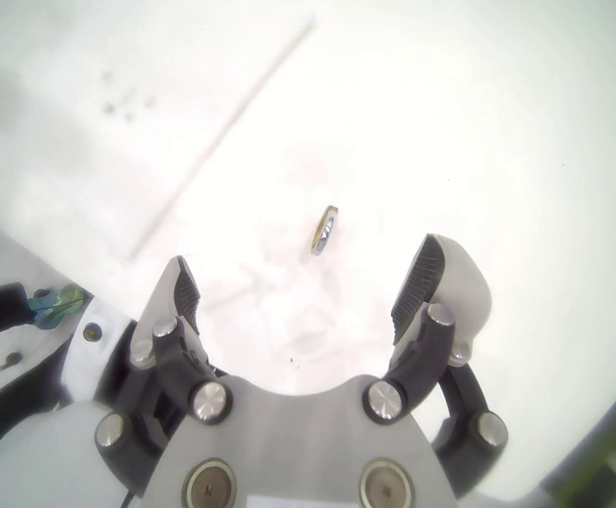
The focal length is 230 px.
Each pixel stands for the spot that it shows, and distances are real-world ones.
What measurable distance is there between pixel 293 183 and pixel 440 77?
16.3 cm

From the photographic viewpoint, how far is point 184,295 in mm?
99

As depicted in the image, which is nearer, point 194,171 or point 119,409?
point 119,409

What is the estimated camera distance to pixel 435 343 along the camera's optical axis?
6.7 cm

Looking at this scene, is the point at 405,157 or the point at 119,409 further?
the point at 405,157

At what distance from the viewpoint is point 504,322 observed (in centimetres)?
22.9

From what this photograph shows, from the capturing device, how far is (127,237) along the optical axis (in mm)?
239

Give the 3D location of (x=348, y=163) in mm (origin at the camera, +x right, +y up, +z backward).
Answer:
(40, 74, -217)

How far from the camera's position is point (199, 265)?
24.0cm

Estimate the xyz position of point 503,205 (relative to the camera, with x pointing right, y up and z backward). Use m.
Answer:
(0.188, 0.034, -0.213)

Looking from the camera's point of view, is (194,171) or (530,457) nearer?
(194,171)

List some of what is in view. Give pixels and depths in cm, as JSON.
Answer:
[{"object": "lock", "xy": [324, 230], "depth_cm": 22.7}]

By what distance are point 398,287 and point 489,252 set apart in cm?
9.4

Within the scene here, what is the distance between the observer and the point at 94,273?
0.248m

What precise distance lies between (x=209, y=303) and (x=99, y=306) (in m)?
0.502

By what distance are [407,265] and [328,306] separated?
0.089m

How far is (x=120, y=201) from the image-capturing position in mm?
234

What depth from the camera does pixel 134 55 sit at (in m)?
0.213
